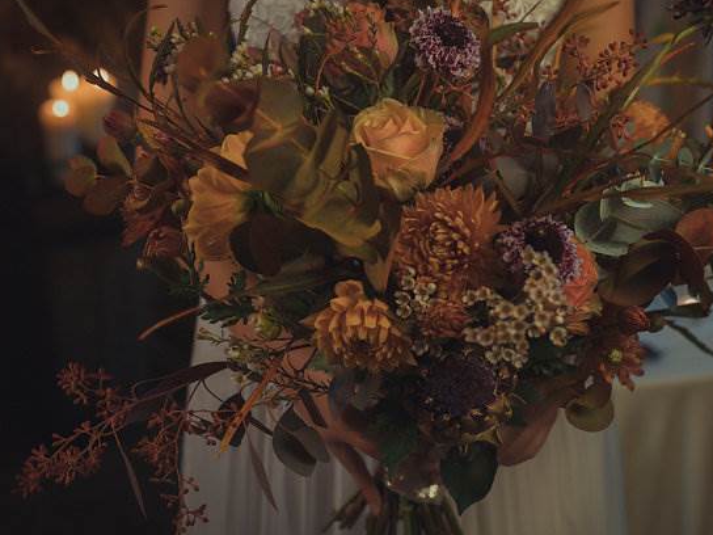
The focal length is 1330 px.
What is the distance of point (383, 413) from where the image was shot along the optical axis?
1076mm

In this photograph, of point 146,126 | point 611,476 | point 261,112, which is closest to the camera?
point 261,112

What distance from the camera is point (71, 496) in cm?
355

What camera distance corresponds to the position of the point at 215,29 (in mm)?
1586

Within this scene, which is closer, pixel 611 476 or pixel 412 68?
pixel 412 68

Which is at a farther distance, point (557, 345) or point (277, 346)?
point (277, 346)

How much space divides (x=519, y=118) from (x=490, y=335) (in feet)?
0.60

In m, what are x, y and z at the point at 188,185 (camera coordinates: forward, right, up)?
(1.02, -0.13, 0.06)

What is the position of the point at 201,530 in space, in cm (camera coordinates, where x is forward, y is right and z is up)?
(162, -19, -32)

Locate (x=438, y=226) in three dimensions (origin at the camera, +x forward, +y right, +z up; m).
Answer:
(0.94, 0.06, 0.03)

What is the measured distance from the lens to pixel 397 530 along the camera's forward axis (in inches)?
56.4

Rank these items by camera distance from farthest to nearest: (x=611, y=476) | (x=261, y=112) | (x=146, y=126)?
(x=611, y=476) > (x=146, y=126) > (x=261, y=112)

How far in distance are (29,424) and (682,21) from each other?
3199mm

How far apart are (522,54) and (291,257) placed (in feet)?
0.96

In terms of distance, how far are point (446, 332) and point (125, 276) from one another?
307cm

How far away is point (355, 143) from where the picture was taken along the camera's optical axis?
0.93 metres

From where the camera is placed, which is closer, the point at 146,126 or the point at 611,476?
the point at 146,126

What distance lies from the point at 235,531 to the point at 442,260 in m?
0.75

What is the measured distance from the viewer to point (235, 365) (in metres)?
1.11

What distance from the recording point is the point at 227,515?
1.59m

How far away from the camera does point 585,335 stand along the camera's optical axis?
3.48 ft

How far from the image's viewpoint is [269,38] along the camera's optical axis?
3.63 ft

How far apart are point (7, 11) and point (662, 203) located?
3.81m
